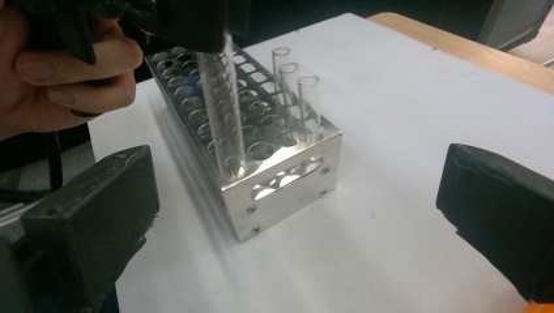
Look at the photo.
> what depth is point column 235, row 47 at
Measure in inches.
13.0
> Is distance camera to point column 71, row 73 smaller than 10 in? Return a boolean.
true
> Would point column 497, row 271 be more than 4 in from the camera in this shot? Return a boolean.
true
